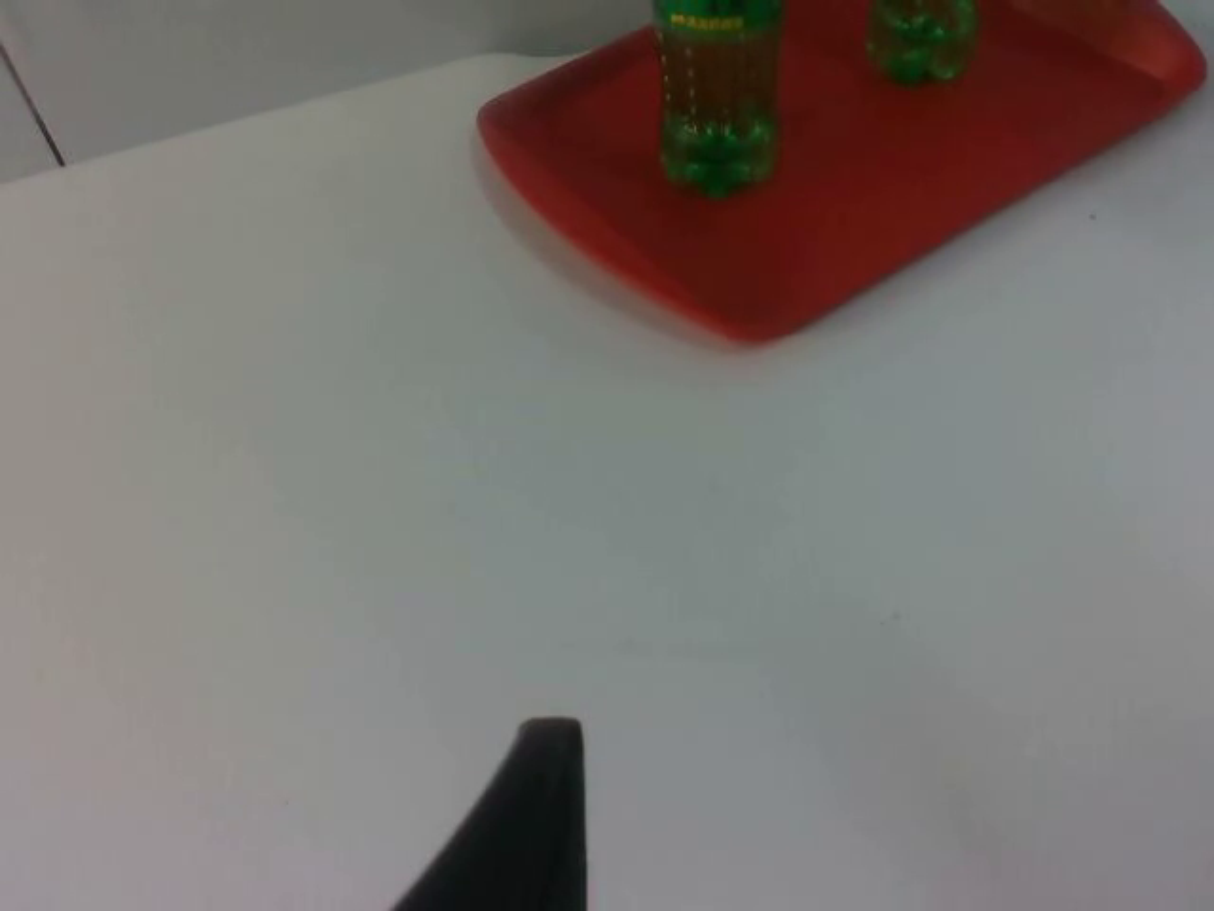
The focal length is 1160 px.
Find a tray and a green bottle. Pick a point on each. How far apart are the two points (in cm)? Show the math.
Tray: pixel (892, 169), depth ~ 63.8 cm
Green bottle: pixel (920, 38), depth ~ 67.2 cm
Gap across the image ~ 8.7 cm
Depth gap = 67.2 - 63.8 = 3.4 cm
Straight-line distance = sqrt(gap across the image**2 + depth gap**2) = sqrt(8.7**2 + 3.4**2) = 9.3 cm
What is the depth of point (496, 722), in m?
0.439
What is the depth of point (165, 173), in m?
0.691
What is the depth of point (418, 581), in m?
0.485
